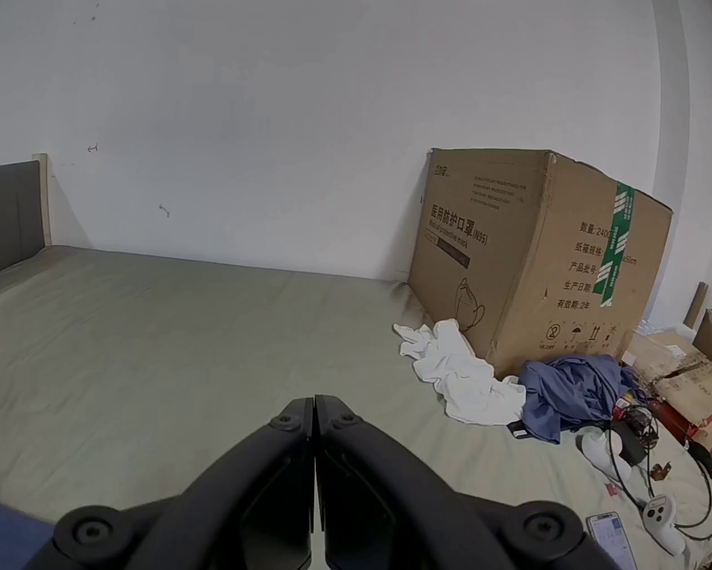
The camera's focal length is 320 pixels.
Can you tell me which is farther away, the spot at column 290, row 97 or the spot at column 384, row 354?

spot at column 290, row 97

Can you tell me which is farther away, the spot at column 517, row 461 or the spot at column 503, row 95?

spot at column 503, row 95

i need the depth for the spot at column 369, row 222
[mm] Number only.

1108

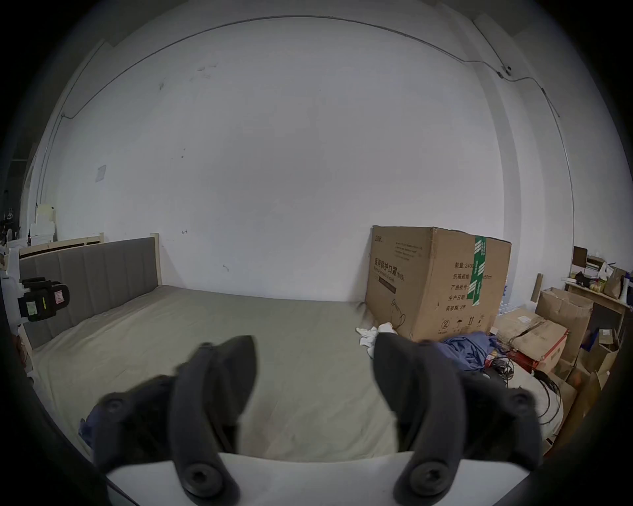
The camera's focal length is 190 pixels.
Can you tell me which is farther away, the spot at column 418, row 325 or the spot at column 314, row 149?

spot at column 314, row 149

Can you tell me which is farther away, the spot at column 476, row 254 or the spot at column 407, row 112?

spot at column 407, row 112

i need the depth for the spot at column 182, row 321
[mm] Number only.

688

